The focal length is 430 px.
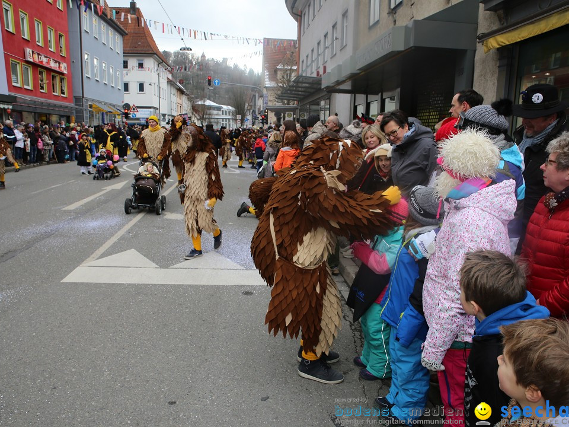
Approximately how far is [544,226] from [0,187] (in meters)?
13.7

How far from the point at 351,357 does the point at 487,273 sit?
1876 mm

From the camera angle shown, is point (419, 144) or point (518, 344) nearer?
point (518, 344)

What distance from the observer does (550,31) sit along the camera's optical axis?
6.36 m

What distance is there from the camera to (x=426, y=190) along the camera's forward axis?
2681 mm

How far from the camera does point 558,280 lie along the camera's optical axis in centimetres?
239

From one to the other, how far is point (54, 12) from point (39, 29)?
2709mm

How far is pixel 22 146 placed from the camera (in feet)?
61.5

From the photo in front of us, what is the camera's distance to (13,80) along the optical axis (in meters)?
25.1

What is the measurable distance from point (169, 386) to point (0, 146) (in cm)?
1156

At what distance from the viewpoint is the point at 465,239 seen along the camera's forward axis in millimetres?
2192

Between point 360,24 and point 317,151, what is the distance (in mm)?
15559

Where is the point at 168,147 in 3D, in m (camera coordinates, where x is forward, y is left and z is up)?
(6.74, 1.82, 1.03)

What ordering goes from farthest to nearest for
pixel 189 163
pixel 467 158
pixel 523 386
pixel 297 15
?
pixel 297 15
pixel 189 163
pixel 467 158
pixel 523 386

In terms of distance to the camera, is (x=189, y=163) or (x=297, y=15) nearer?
(x=189, y=163)

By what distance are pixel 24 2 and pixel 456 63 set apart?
27284 mm

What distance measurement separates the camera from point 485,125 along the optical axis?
116 inches

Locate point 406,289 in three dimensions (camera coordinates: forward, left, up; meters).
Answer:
(2.70, -0.77, -0.48)

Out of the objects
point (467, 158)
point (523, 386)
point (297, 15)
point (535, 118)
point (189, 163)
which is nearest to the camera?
point (523, 386)

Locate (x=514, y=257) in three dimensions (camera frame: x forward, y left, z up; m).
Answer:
(2.46, -1.34, -0.26)

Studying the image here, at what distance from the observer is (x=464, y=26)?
809cm

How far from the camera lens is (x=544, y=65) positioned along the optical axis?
21.7 ft
